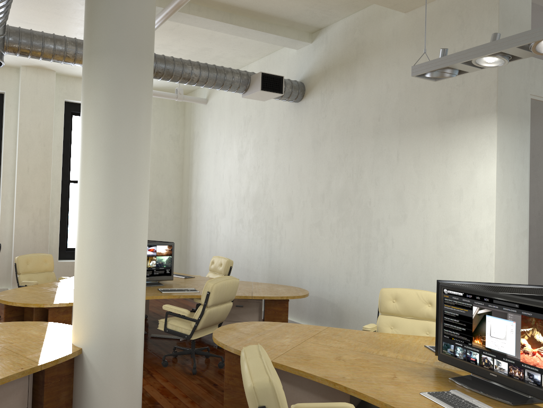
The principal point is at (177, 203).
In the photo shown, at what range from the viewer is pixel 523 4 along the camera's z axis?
4.76m

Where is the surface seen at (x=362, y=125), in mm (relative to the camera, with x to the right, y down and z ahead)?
(2393, -1016, 6069)

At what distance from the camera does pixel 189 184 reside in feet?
34.5

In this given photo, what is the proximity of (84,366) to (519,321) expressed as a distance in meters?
2.61

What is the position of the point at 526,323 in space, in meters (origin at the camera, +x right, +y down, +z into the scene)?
(1.85, 0.64, 2.50)

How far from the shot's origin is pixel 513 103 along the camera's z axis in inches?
184

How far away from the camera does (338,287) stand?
6345mm

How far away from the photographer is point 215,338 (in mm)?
3591

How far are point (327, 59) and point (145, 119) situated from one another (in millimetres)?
4362

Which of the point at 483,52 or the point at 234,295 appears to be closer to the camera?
the point at 483,52

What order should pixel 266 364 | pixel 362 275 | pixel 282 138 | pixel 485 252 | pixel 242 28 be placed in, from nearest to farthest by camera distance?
pixel 266 364, pixel 485 252, pixel 362 275, pixel 242 28, pixel 282 138

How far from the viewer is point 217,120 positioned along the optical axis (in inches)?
372

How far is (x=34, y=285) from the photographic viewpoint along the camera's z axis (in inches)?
229

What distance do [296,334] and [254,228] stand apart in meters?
4.42

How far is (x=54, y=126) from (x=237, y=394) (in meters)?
7.42

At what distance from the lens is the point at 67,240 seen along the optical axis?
997cm

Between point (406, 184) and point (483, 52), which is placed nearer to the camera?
point (483, 52)

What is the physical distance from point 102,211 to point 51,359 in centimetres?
100

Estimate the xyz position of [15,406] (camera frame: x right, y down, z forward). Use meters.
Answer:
(-1.06, 1.31, 3.06)

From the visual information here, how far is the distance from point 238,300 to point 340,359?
9.12ft

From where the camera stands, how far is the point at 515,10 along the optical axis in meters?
4.70

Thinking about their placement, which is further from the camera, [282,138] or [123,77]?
[282,138]

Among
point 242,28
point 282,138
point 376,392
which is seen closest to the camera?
point 376,392
